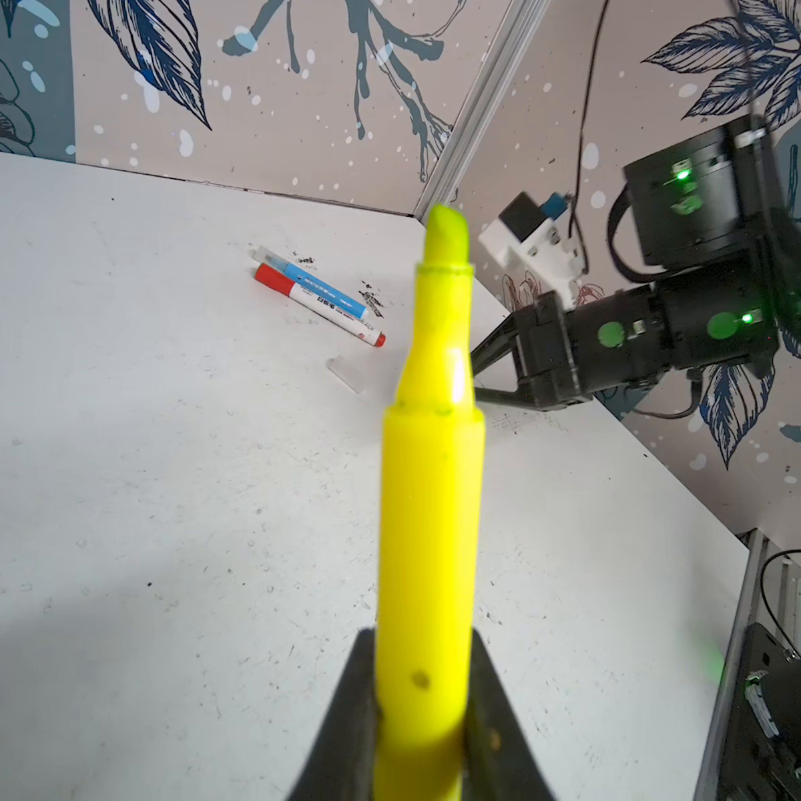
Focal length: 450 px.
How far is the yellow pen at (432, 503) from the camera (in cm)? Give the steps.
Real size ≈ 1.5 cm
Endpoints: (381, 502), (479, 505)
Apparent size = √((479 - 381)² + (505 - 502)²) = 98 px
Distance = focal length × real size / apparent size = 450 × 1.5 / 98 = 6.9 cm
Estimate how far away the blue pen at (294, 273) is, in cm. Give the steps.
Real size ≈ 13.6 cm
Endpoints: (253, 250), (365, 314)
Apparent size = √((365 - 253)² + (314 - 250)²) = 129 px
Distance = focal length × real size / apparent size = 450 × 13.6 / 129 = 47.4 cm
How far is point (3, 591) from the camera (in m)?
0.203
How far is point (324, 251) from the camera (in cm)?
57.5
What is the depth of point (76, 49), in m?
0.435
